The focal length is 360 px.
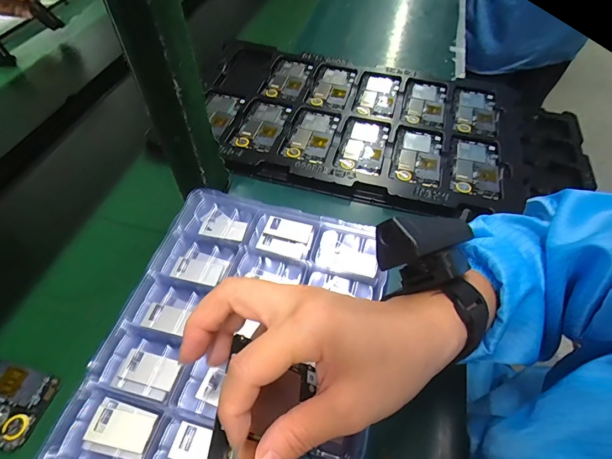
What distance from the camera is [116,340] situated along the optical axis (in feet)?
0.924

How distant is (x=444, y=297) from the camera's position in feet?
0.710

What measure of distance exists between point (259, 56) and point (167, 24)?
432 mm

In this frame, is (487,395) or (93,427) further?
(487,395)

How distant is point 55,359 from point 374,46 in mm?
847

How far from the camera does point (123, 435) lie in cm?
24.3

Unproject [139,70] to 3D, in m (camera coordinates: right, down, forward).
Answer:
(-0.145, -0.138, 0.312)

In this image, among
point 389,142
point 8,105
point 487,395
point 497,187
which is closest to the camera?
point 487,395

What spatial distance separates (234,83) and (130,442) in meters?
0.560

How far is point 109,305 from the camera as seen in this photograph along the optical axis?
0.418 metres

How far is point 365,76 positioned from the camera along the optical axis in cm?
66.5

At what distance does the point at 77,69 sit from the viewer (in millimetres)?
858

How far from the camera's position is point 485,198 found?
1.626 ft

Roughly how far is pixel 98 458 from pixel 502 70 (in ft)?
4.155

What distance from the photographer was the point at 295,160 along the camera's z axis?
0.523 m

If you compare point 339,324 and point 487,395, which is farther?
point 487,395

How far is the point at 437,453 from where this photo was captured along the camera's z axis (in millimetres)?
327

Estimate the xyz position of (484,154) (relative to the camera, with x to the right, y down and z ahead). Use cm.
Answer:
(27.6, -11.6, 55.5)

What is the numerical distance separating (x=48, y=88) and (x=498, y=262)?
98.9cm

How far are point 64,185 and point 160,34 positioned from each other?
389 millimetres

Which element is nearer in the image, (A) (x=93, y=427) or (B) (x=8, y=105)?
(A) (x=93, y=427)

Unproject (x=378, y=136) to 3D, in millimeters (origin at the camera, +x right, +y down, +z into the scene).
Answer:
(115, -149, 573)

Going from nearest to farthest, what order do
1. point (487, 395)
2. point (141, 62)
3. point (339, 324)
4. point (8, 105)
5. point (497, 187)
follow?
point (339, 324) → point (141, 62) → point (487, 395) → point (497, 187) → point (8, 105)
